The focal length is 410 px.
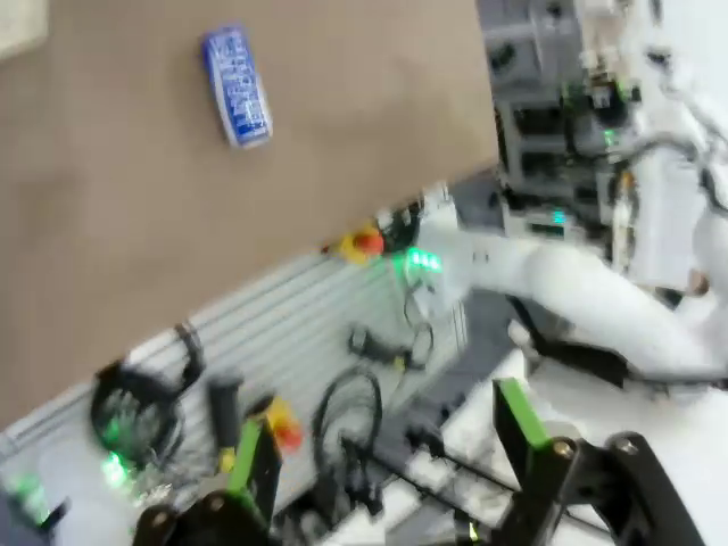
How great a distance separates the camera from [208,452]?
2.058 ft

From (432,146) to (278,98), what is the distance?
323 millimetres

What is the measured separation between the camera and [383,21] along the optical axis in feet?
1.895

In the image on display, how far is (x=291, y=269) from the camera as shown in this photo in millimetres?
708

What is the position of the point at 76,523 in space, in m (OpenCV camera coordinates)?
(-0.423, 0.358, 0.420)

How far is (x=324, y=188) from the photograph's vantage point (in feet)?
1.871

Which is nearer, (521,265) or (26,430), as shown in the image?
(26,430)

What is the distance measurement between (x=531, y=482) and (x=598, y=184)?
248.0cm

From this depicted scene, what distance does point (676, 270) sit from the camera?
2.075 meters

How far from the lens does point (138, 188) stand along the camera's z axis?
397mm

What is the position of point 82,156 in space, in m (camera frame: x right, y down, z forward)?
(-0.294, -0.128, 0.345)

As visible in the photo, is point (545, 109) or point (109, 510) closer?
point (109, 510)

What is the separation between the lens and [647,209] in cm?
210.7

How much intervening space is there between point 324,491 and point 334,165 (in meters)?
0.683

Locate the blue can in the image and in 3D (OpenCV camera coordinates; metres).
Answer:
(237, 101), at (-0.140, -0.196, 0.411)

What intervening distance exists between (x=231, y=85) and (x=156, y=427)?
1.606 ft

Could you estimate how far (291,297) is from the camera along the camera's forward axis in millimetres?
719

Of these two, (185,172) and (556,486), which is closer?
(556,486)
